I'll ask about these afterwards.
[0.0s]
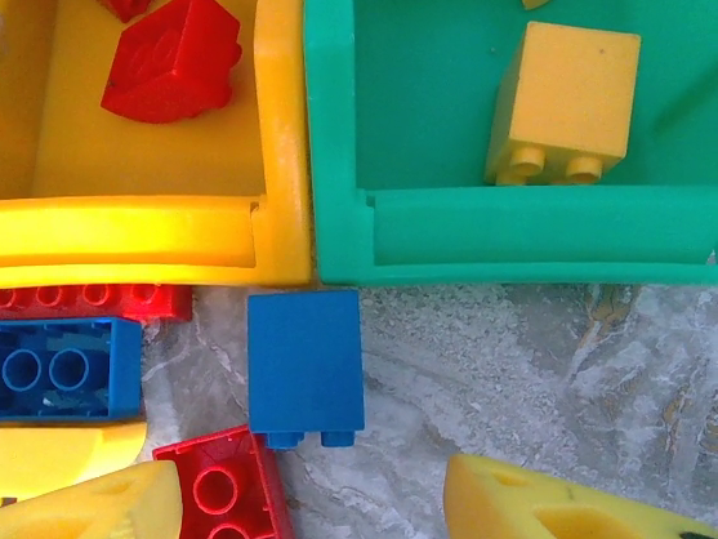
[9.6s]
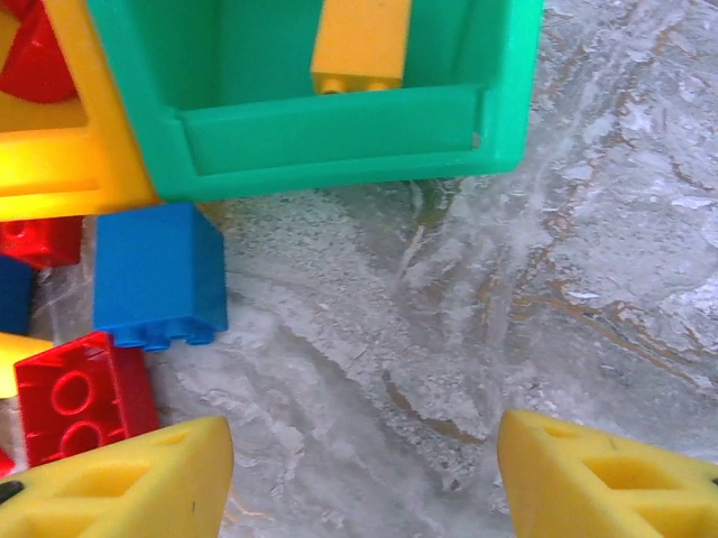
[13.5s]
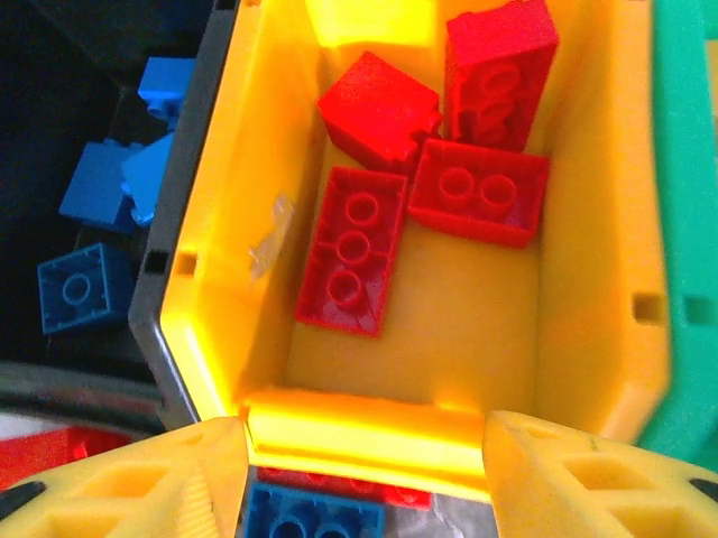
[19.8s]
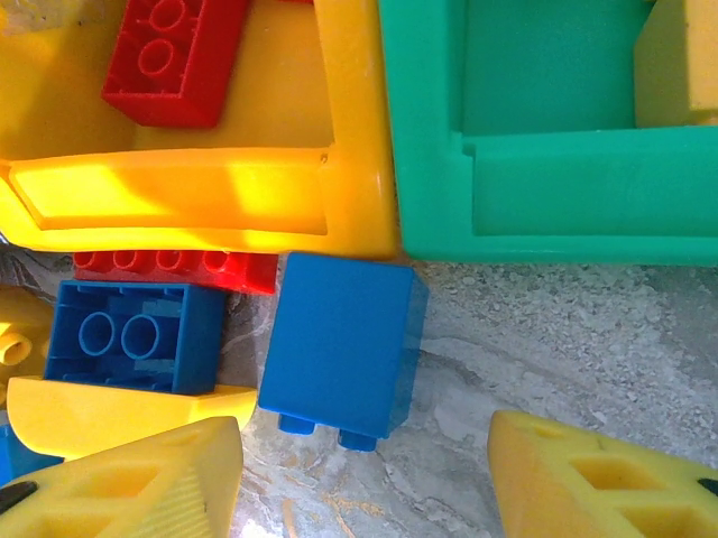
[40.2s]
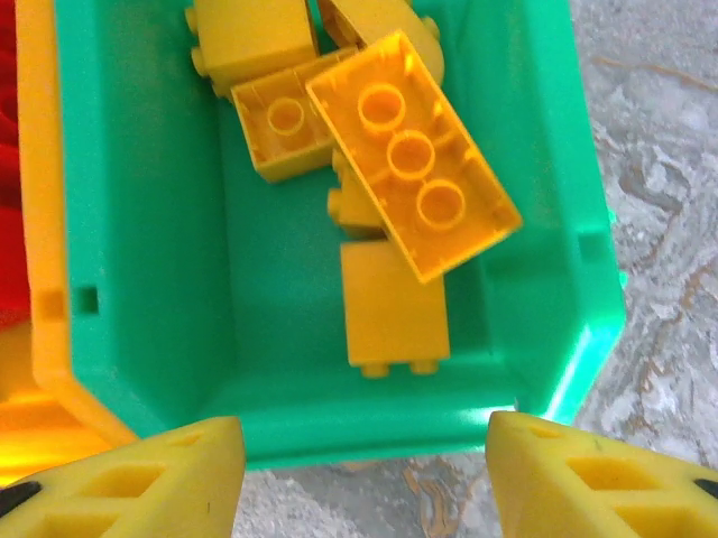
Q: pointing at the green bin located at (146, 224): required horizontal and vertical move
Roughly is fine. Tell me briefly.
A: About 6 cm to the left and 3 cm up.
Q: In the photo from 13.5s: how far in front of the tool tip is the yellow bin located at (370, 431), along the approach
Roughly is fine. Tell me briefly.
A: 3 cm.
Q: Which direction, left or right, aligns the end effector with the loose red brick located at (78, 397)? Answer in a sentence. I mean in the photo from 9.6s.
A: The answer is left.
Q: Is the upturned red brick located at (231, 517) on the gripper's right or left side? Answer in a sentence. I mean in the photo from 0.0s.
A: Pretty sure it's left.
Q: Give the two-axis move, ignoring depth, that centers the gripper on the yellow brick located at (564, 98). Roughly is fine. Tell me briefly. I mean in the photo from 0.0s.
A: Just 7 cm to the right and 6 cm up.
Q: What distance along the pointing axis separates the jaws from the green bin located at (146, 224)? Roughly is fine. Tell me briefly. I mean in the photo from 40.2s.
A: 4 cm more.
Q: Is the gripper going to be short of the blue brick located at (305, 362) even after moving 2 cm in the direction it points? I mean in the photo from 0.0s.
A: yes
